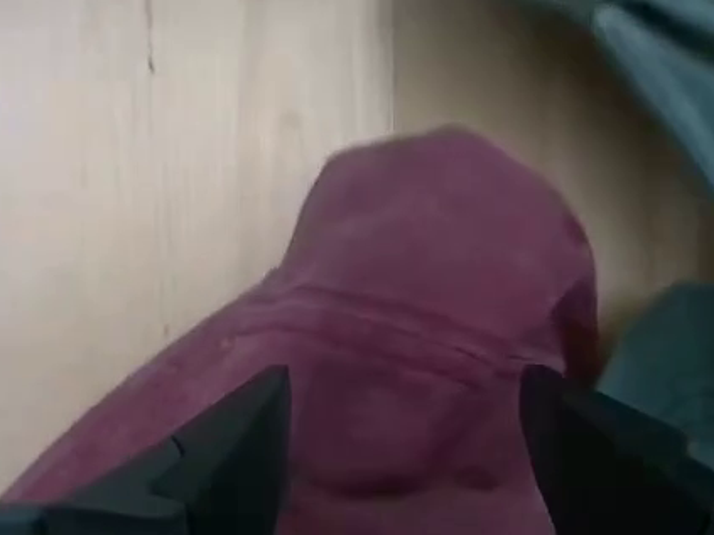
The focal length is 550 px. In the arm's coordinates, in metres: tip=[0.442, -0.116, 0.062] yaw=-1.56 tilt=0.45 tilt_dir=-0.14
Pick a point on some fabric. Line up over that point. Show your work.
Fabric: at (426, 294)
Where the gripper would land: (388, 392)
Error right in the picture ≈ 0.008 m
Error up in the picture ≈ 0.022 m
Picture right, in the arm's axes = (cos(yaw), sin(yaw)) = (cos(-1.56), sin(-1.56)) = (0.011, -1.000)
Picture up, in the arm's axes = (-sin(yaw), cos(yaw)) = (1.000, 0.011)
Move = error right × picture right + error up × picture up = 0.008 × (0.011, -1.000) + 0.022 × (1.000, 0.011) = (0.022, -0.008) m
New position = tip + move = (0.442, -0.116) + (0.022, -0.008) = (0.464, -0.124) m
Length of the move = √(0.022² + (-0.008)²) = 0.023 m
Lined up before the move (within 0.02 m)? 0.023 ≥ 0.02, so no
